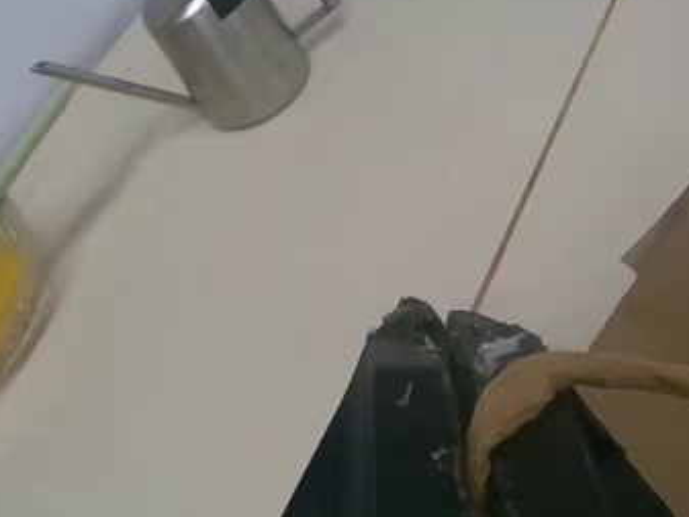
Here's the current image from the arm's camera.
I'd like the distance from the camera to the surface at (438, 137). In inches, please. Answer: About 16.3 in from the camera.
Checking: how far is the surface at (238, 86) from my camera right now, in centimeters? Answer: It's about 47.8 cm away.
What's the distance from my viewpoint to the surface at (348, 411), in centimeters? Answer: It's 7.1 cm away.
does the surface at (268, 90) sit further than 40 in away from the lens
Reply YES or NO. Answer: NO
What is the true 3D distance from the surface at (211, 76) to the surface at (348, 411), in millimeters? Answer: It comes to 428 mm.
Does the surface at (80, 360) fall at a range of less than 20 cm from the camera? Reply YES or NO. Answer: NO
